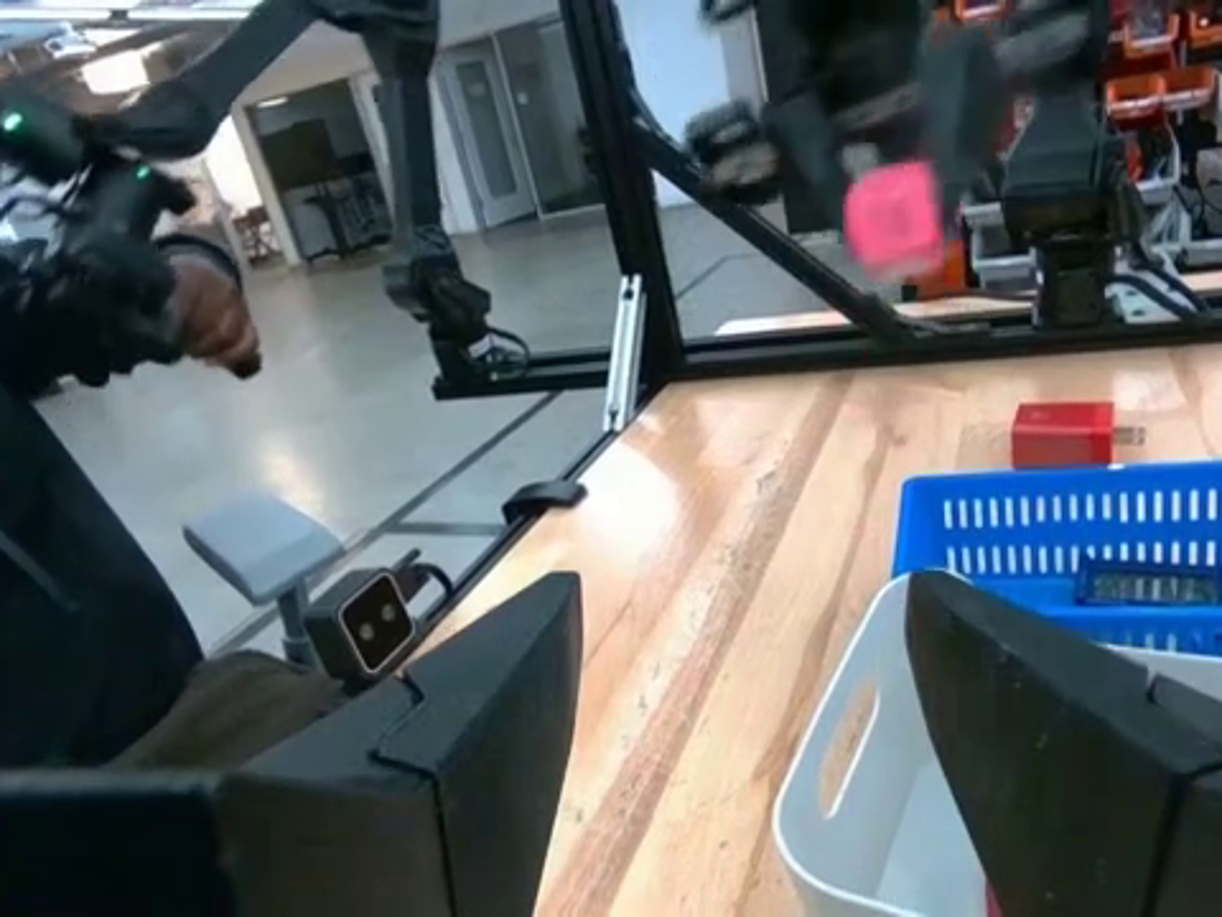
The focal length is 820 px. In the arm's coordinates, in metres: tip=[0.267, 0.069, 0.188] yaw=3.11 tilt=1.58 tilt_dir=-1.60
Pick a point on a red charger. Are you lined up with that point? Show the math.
Red charger: at (1062, 431)
Where the gripper would land if lowered vertically: below the image
Gap right in the image ≈ 0.197 m
Gap up in the image ≈ 0.353 m
Image right, in the arm's axes = (cos(yaw), sin(yaw)) = (cos(3.11), sin(3.11)) = (-1.000, 0.032)
Image up, in the arm's axes = (-sin(yaw), cos(yaw)) = (-0.032, -1.000)
Move = gap right × image right + gap up × image up = 0.197 × (-1.000, 0.032) + 0.353 × (-0.032, -1.000) = (-0.208, -0.347) m
Goal = tip + move = (0.267, 0.069) + (-0.208, -0.347) = (0.059, -0.278) m
Length of the move = √((-0.208)² + (-0.347)²) = 0.405 m
Lined up (within 0.02 m)? 0.405 ≥ 0.02, so no
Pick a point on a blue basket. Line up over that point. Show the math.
Blue basket: at (1006, 526)
Where the gripper would land if lowered vertically: below the image
Gap right in the image ≈ 0.127 m
Gap up in the image ≈ 0.256 m
Image right, in the arm's axes = (cos(yaw), sin(yaw)) = (cos(3.11), sin(3.11)) = (-1.000, 0.032)
Image up, in the arm's axes = (-sin(yaw), cos(yaw)) = (-0.032, -1.000)
Move = gap right × image right + gap up × image up = 0.127 × (-1.000, 0.032) + 0.256 × (-0.032, -1.000) = (-0.135, -0.252) m
Goal = tip + move = (0.267, 0.069) + (-0.135, -0.252) = (0.132, -0.183) m
Length of the move = √((-0.135)² + (-0.252)²) = 0.286 m
Lined up before moving (within 0.02 m)? 0.286 ≥ 0.02, so no
